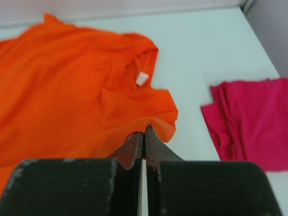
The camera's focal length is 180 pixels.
further back: the spot at pixel (x=67, y=138) or the small white tag at (x=141, y=78):
the small white tag at (x=141, y=78)
distance camera to the spot at pixel (x=57, y=116):
33 centimeters
depth at the orange t-shirt at (x=63, y=90):
35 centimeters
